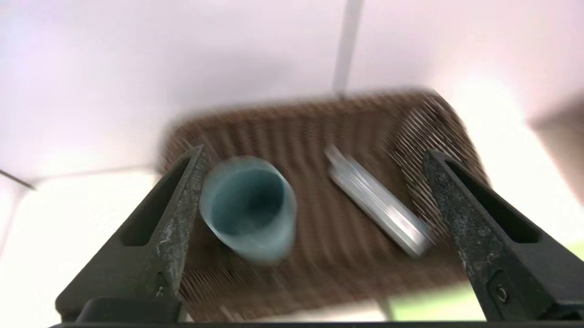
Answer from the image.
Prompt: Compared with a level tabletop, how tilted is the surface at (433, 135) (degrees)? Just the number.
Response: 71

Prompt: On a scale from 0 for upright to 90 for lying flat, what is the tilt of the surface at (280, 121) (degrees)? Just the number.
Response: 6

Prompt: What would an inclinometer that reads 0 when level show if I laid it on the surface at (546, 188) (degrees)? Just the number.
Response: 0

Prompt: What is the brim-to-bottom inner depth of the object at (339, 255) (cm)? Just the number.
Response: 9

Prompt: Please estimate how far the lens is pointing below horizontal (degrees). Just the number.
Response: 62

